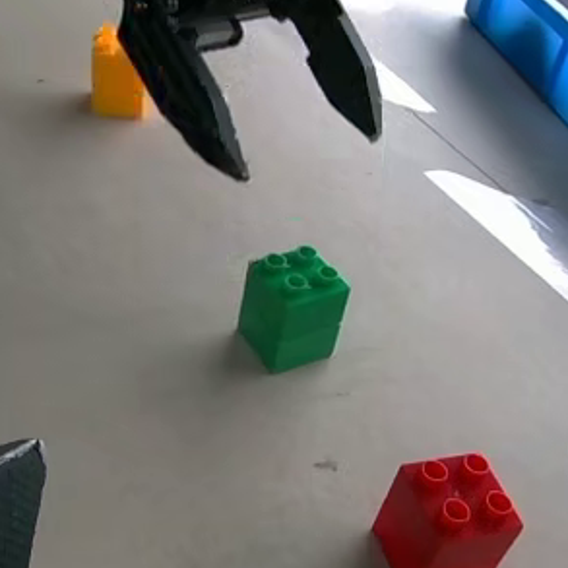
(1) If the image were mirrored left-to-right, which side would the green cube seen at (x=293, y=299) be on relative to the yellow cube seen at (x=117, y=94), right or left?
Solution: Left.
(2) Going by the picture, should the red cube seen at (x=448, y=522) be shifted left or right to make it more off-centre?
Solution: Right.
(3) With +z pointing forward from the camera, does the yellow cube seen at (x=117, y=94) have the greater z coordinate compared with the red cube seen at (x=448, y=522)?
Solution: Yes.
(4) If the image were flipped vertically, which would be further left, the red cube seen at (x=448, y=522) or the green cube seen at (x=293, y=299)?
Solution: The green cube.
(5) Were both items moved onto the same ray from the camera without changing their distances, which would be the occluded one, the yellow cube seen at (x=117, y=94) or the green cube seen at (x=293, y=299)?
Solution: The yellow cube.
